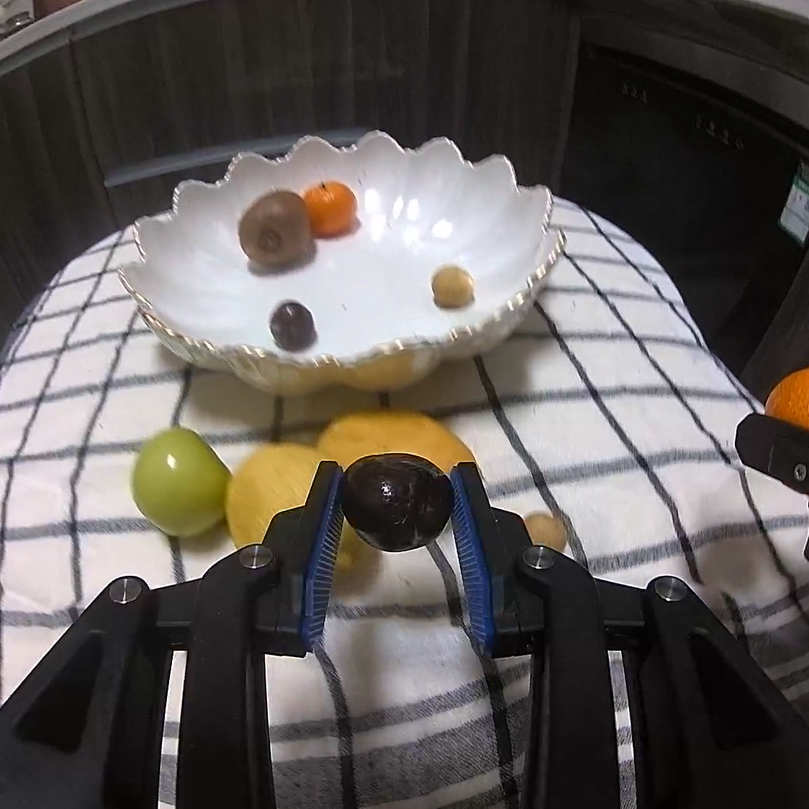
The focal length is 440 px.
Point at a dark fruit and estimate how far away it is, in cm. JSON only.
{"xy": [397, 504], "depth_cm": 10.3}
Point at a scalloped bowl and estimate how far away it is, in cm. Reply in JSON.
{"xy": [185, 219], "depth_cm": 30.3}
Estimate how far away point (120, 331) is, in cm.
28.6
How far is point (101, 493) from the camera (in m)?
0.19
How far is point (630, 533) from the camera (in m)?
0.18
